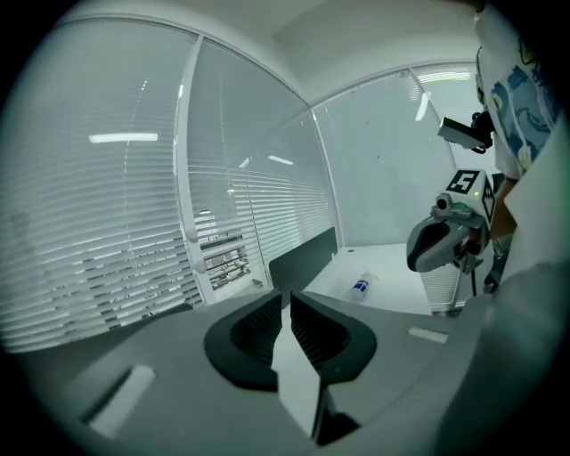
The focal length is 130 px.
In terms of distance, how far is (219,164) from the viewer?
1.509 ft

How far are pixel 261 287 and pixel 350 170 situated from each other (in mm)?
1212

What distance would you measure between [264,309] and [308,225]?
814mm

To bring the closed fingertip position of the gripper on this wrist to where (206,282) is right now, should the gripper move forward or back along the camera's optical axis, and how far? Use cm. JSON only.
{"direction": "forward", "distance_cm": 25.0}

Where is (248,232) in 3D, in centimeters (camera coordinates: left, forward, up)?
(14.2, 52.6, -3.0)

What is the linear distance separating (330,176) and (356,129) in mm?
521

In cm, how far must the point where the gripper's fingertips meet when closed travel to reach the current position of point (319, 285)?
67.2

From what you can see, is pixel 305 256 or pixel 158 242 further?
pixel 305 256

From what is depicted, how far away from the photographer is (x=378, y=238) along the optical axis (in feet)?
3.529

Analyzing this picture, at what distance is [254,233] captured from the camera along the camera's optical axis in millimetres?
546

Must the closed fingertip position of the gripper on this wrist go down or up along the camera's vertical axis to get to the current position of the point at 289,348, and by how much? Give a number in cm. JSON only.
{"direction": "down", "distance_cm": 35.7}

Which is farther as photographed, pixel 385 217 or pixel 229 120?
pixel 385 217

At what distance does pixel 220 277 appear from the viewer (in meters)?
0.407

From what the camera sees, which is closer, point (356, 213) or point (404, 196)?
point (404, 196)

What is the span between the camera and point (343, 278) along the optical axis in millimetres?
711

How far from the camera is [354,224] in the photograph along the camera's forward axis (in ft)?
3.969

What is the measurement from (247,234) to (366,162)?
3.860ft

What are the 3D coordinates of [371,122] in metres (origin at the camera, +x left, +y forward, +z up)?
(-0.782, 0.906, 0.925)

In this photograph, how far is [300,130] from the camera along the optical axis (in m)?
0.985

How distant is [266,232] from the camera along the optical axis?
0.598 m

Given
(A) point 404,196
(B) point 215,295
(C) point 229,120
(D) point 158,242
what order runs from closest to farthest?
(D) point 158,242 → (B) point 215,295 → (C) point 229,120 → (A) point 404,196

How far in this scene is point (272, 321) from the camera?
0.089 metres

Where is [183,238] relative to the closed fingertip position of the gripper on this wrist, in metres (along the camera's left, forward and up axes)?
(0.300, 0.228, 0.016)

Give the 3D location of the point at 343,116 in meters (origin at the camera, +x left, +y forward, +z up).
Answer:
(-0.575, 1.043, 1.071)

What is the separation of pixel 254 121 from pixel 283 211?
52.1 cm

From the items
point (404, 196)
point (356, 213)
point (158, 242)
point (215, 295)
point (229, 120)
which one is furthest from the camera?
point (356, 213)

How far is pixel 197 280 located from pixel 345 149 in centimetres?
144.8
